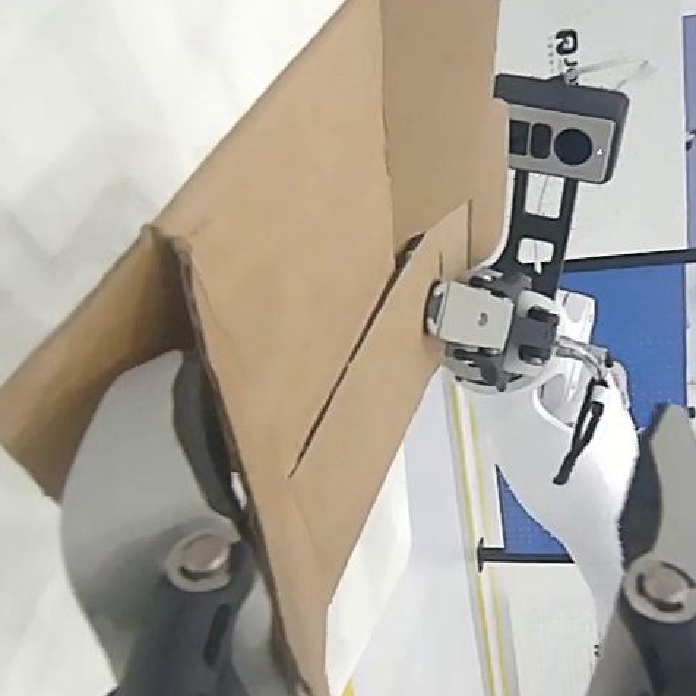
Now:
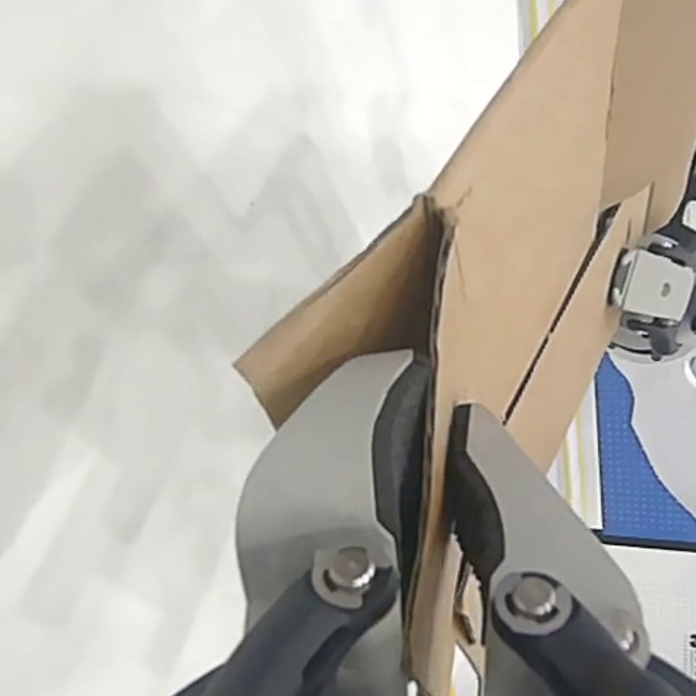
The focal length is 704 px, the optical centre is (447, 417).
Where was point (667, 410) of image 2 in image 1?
[518, 437]
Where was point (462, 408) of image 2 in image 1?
moved
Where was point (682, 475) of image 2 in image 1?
[537, 498]
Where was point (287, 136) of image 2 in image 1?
[105, 177]
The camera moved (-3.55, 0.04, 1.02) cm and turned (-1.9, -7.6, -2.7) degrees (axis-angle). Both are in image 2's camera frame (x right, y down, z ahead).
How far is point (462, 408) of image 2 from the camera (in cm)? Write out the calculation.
Match in image 1: it moved, so can't triangulate
Depth ~ 12.4 cm
